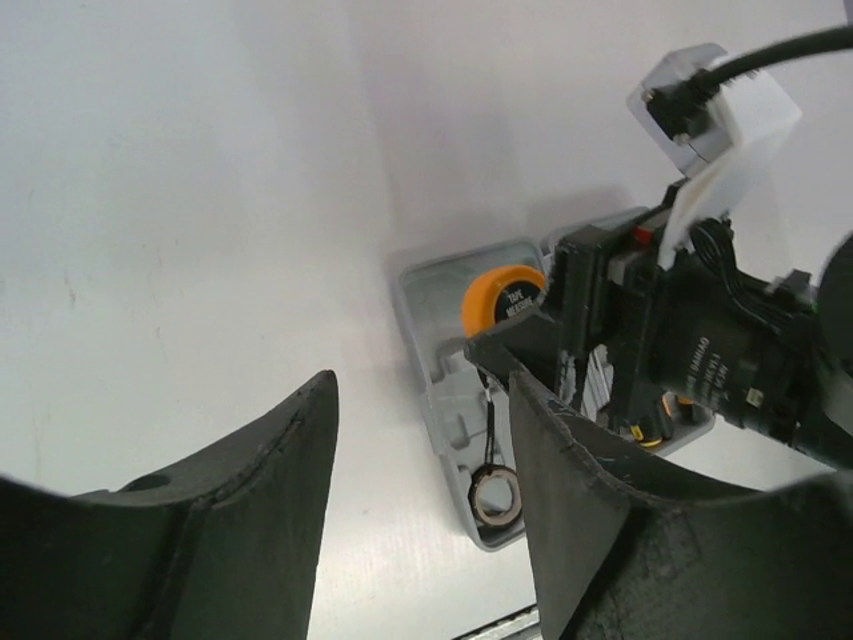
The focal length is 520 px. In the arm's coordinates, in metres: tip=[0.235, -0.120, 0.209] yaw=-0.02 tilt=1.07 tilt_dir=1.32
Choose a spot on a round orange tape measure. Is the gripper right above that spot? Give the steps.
Round orange tape measure: pixel (508, 290)
Where the gripper would land: (305, 392)
Gap right in the picture ≈ 0.097 m
Gap up in the picture ≈ 0.057 m
Picture right, in the arm's axes = (cos(yaw), sin(yaw)) = (cos(-0.02), sin(-0.02)) = (1.000, -0.020)
Picture up, in the arm's axes = (-sin(yaw), cos(yaw)) = (0.020, 1.000)
Move = gap right · picture right + gap up · picture up = 0.097 · (1.000, -0.020) + 0.057 · (0.020, 1.000) = (0.098, 0.055) m
New position = tip + move = (0.235, -0.120) + (0.098, 0.055) = (0.333, -0.065) m
Length of the move = √(0.098² + 0.055²) = 0.112 m
Lined up (within 0.02 m)? 0.112 ≥ 0.02, so no
